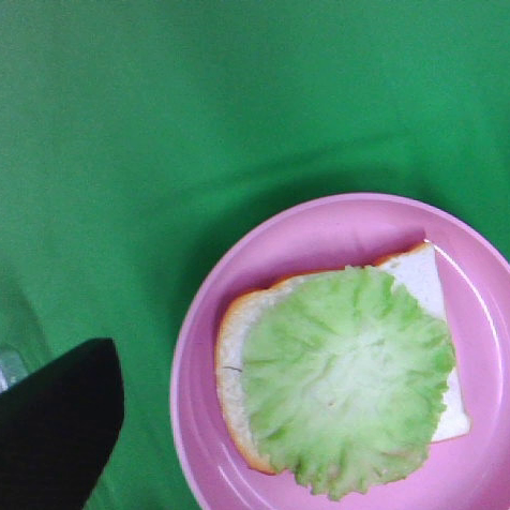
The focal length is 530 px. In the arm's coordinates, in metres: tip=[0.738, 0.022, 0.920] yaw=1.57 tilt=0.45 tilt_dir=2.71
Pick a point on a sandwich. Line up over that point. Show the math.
Sandwich: at (338, 370)
Going straight down, the gripper lands at: (265, 305)
Error right in the image ~ 0.040 m
Error up in the image ~ -0.034 m
Image right, in the arm's axes = (cos(yaw), sin(yaw)) = (cos(1.57), sin(1.57)) = (0.001, 1.000)
Image up, in the arm's axes = (-sin(yaw), cos(yaw)) = (-1.000, 0.001)
Move = error right * image right + error up * image up = 0.040 * (0.001, 1.000) + (-0.034) * (-1.000, 0.001) = (0.034, 0.040) m
Target = tip + move = (0.738, 0.022) + (0.034, 0.040) = (0.772, 0.062) m
Distance to move = sqrt(0.034**2 + 0.040**2) = 0.052 m
Lined up to begin with (within 0.02 m)? 0.052 >= 0.02, so no
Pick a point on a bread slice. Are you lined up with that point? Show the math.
Bread slice: at (414, 268)
Going straight down, the gripper lands at: (265, 305)
Error right in the image ~ 0.084 m
Error up in the image ~ 0.021 m
Image right, in the arm's axes = (cos(yaw), sin(yaw)) = (cos(1.57), sin(1.57)) = (0.001, 1.000)
Image up, in the arm's axes = (-sin(yaw), cos(yaw)) = (-1.000, 0.001)
Move = error right * image right + error up * image up = 0.084 * (0.001, 1.000) + 0.021 * (-1.000, 0.001) = (-0.021, 0.084) m
Target = tip + move = (0.738, 0.022) + (-0.021, 0.084) = (0.717, 0.106) m
Distance to move = sqrt((-0.021)**2 + 0.084**2) = 0.087 m
Lined up (within 0.02 m)? 0.087 >= 0.02, so no
